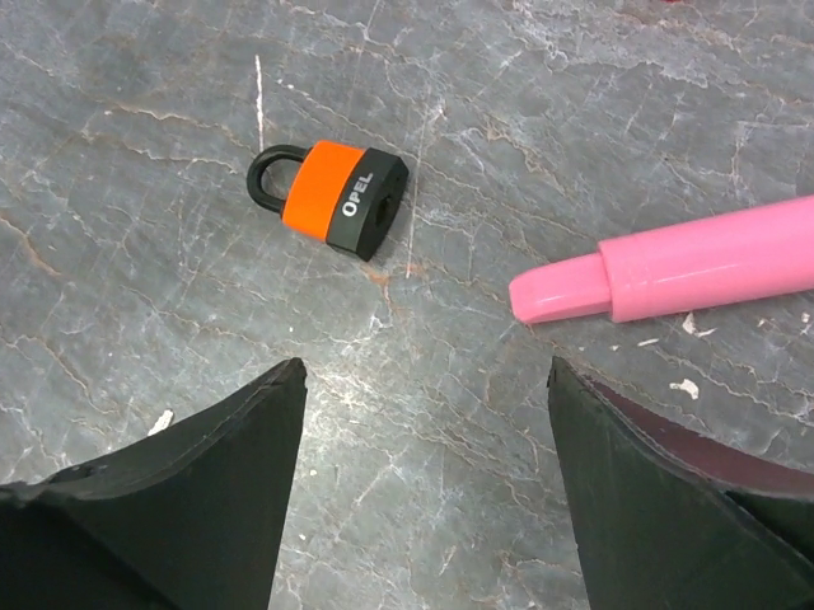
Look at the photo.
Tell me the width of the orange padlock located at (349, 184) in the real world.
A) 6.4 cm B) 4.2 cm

B) 4.2 cm

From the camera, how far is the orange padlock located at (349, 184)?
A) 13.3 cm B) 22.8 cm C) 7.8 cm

B) 22.8 cm

